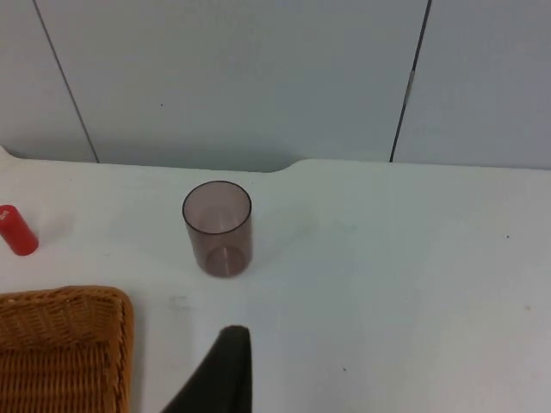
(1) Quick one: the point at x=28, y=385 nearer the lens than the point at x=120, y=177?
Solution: Yes
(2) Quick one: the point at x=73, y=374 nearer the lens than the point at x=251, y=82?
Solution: Yes
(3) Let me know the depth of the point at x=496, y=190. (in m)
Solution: 0.670 m
